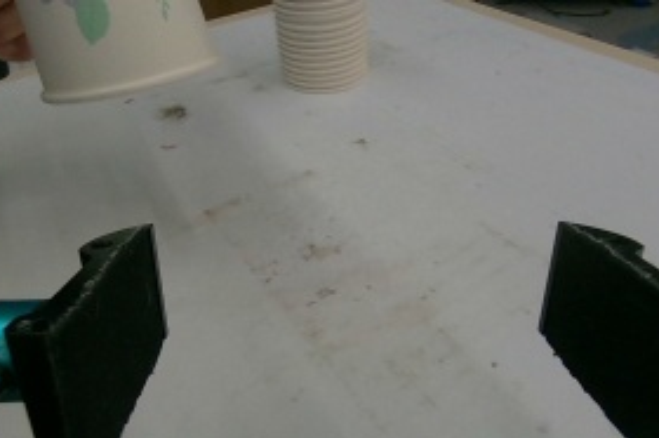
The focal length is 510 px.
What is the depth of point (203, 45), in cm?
18.8
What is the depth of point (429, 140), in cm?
34.6
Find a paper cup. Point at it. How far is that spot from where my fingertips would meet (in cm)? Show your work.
Where the fingertips would meet: at (353, 311), depth ≈ 11.2 cm
Paper cup: at (114, 45), depth ≈ 17.3 cm
Ahead = object depth - fingertip depth = 17.3 - 11.2 = 6.1 cm
Right of the fingertips ≈ -7.6 cm
Down from the fingertips ≈ -8.7 cm
Straight-line distance = √(ahead² + right² + down²) = √(6.1² + (-7.6)² + (-8.7)²) = 13.1 cm
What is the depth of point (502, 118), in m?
0.36
